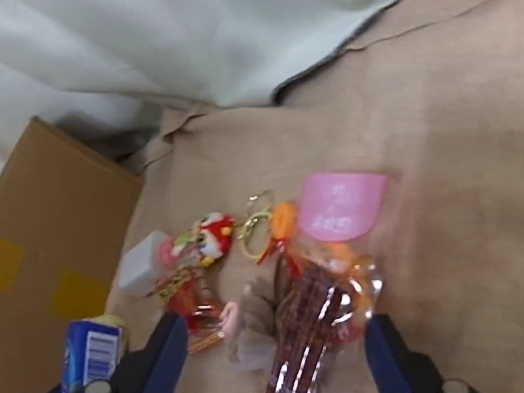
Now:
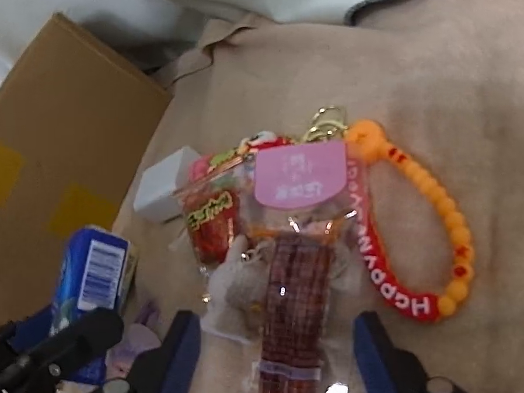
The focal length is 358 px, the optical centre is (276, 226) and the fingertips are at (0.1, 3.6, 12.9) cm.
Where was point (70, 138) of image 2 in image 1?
[59, 230]
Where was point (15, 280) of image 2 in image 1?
[25, 359]
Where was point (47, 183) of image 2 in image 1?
[44, 271]
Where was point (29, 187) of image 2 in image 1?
[29, 275]
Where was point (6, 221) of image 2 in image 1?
[12, 306]
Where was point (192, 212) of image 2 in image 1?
[161, 290]
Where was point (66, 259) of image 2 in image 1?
[69, 346]
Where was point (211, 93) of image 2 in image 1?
[173, 179]
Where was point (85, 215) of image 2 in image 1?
[80, 298]
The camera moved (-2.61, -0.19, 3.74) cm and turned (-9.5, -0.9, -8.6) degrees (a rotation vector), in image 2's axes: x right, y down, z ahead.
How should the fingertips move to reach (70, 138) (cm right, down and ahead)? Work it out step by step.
Same point in image 1: (59, 230)
Lens distortion: too large to triangulate
Depth ≈ 28.1 cm
Right of the camera ≈ -18.8 cm
Down from the camera ≈ -8.0 cm
From the fingertips = (right, down, depth) - fingertips = (-18.8, -8.0, 28.1) - (0.1, 3.6, 12.9) = (-18.9, -11.6, 15.2) cm
Between the fingers? no
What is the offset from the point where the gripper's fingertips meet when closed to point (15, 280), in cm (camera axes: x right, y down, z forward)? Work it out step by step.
Same point in image 1: (25, 359)
Lens distortion: too large to triangulate
Depth ≈ 25.0 cm
Right of the camera ≈ -22.9 cm
Down from the camera ≈ 4.7 cm
From the fingertips = (right, down, depth) - fingertips = (-22.9, 4.7, 25.0) - (0.1, 3.6, 12.9) = (-23.0, 1.1, 12.1) cm
Between the fingers? no
